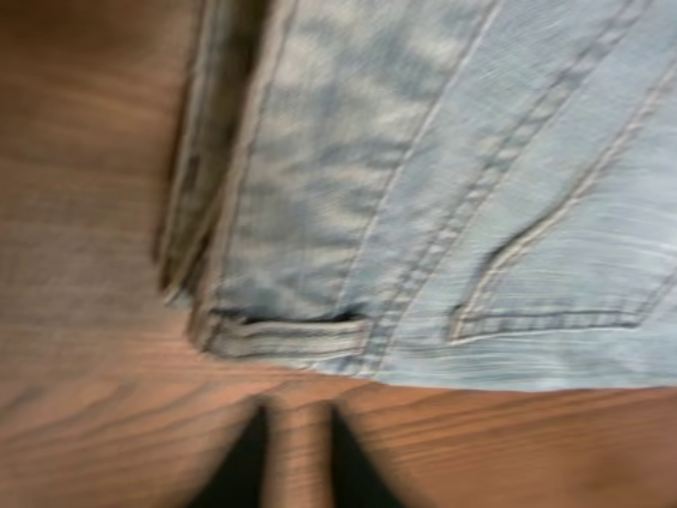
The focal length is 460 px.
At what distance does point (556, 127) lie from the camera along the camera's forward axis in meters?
0.162

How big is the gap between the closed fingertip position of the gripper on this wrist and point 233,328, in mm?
70

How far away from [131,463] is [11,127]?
14.3 cm

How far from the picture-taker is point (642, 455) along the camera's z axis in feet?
1.142

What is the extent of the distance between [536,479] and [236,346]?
0.838 ft

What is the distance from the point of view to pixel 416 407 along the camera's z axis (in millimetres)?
228

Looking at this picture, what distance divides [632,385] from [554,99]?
0.185 metres

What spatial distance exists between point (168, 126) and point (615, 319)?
0.217m

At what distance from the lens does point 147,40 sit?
0.360ft

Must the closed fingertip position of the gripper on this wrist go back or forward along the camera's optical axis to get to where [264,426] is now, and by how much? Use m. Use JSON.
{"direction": "back", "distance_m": 0.019}

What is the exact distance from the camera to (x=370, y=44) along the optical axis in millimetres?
127

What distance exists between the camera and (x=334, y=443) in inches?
2.83

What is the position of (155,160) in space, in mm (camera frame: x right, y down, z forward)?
(-52, -27, 126)

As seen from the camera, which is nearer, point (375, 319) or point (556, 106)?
point (556, 106)

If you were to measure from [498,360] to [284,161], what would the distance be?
14.1cm

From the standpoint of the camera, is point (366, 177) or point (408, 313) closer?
point (366, 177)

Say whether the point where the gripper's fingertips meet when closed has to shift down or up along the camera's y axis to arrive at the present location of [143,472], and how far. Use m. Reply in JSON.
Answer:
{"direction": "down", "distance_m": 0.060}

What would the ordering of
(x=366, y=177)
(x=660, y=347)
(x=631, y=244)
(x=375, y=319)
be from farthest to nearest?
(x=660, y=347) → (x=631, y=244) → (x=375, y=319) → (x=366, y=177)

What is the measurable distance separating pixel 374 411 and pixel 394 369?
1.41 inches

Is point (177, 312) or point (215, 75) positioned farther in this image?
point (177, 312)

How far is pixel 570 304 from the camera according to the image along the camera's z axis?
21.1 centimetres

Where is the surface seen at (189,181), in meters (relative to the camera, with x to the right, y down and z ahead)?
(-0.044, -0.021, 0.132)

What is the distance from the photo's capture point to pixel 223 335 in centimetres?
15.8

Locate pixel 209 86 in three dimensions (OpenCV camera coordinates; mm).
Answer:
(-35, -45, 120)

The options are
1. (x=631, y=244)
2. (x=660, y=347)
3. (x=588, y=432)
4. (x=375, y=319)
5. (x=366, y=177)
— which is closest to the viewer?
(x=366, y=177)

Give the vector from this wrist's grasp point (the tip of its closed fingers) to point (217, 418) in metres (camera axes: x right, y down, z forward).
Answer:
(-0.042, 0.035, 0.093)

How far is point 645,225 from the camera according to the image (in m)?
0.205
